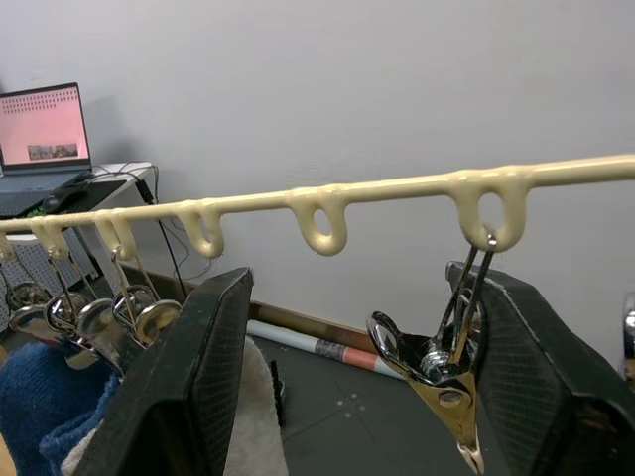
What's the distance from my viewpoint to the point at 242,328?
roughly 0.091 meters

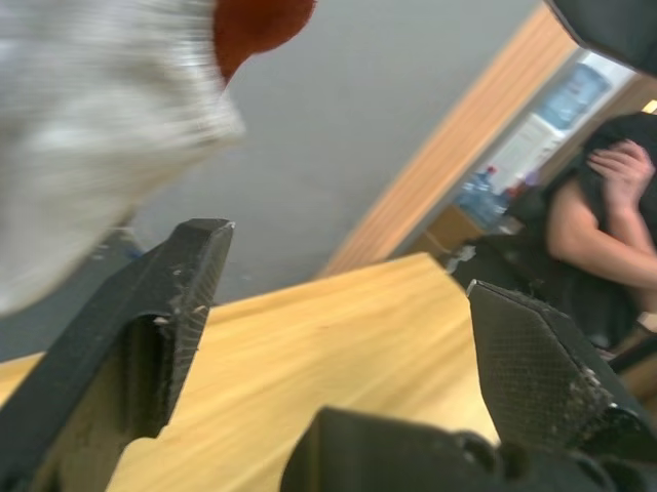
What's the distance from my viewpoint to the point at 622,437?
roughly 0.060 meters

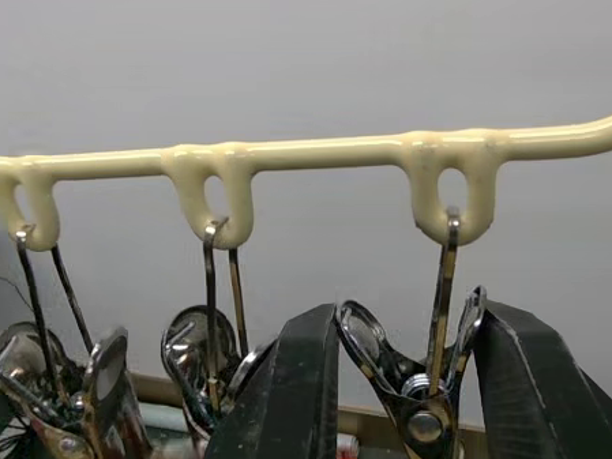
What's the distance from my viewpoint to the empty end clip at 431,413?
roughly 0.099 meters

